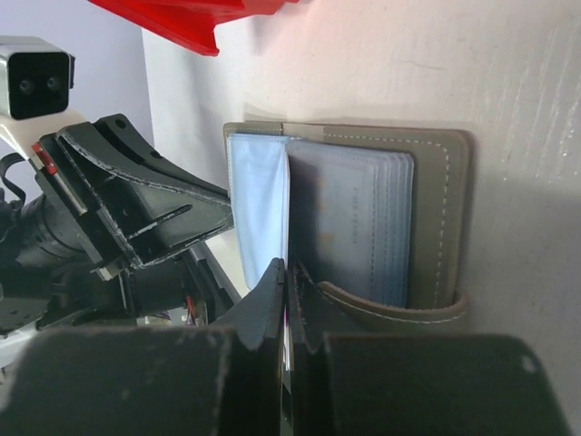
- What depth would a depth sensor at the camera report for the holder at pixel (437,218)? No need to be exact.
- About 10 centimetres from the camera.
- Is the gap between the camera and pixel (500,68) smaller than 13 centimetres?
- yes
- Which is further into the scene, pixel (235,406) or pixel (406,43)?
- Looks like pixel (406,43).
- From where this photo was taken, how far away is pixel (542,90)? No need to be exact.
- The depth is 7 centimetres.
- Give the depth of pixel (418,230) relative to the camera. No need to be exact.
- About 11 centimetres.
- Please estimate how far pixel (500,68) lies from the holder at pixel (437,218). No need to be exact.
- Best guess: 4 centimetres.
